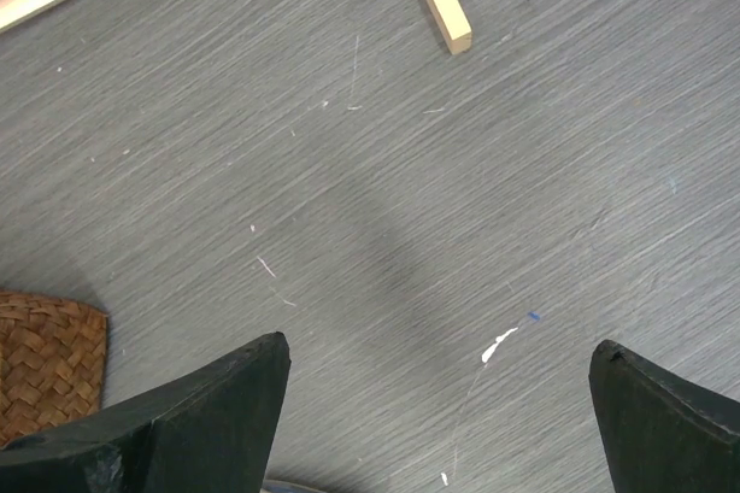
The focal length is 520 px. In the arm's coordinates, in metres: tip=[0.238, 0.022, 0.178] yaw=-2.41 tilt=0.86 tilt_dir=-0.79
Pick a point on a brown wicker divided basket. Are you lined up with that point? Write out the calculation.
Brown wicker divided basket: at (39, 333)
Where the gripper would land, going straight down: (454, 312)
Offset right in the picture: about -0.215 m
Offset up in the picture: about -0.007 m
Picture right, in the arm's axes = (cos(yaw), sin(yaw)) = (cos(-2.41), sin(-2.41)) = (-0.744, -0.668)
Picture up, in the arm's axes = (-sin(yaw), cos(yaw)) = (0.668, -0.744)
Move = offset right * picture right + offset up * picture up = -0.215 * (-0.744, -0.668) + (-0.007) * (0.668, -0.744) = (0.155, 0.149) m
New position = tip + move = (0.238, 0.022) + (0.155, 0.149) = (0.393, 0.171) m
Length of the move = sqrt(0.155^2 + 0.149^2) = 0.215 m
Lined up (within 0.02 m)? 0.215 >= 0.02, so no
